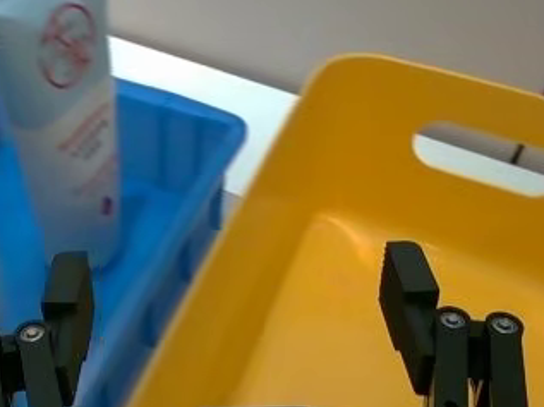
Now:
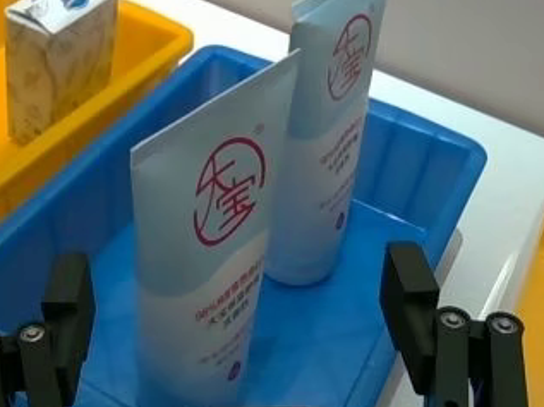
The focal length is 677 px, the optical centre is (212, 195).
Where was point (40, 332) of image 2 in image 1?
on the gripper
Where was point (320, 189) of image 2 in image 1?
[71, 176]
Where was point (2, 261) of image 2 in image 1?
out of view
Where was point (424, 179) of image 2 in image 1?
[204, 157]
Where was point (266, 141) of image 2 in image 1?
out of view
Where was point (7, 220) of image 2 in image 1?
out of view
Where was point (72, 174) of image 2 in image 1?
out of view
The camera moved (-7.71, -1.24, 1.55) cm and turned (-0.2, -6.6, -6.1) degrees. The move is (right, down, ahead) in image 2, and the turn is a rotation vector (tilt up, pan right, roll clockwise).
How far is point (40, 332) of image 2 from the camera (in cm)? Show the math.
Match in image 1: it moves with the camera, so can't triangulate
Depth: about 15.0 cm
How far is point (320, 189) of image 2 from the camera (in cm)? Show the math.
Match in image 1: (71, 176)
Lens distortion: small
Without the rotation = (71, 176) rotated by (0.2, 6.6, 6.1) degrees = (154, 163)
Shift in x = 154 - 320 = -166 px
Pixels from centre = 154 - 212 = -58 px
Depth = (focal length * move right - pixels from centre * move ahead) / shift = (677 * (-7.71) - (-58) * 1.55) / (-166) = (-5219.67 - (-89.9)) / (-166) = -5129.77 / (-166) = 30.9 cm
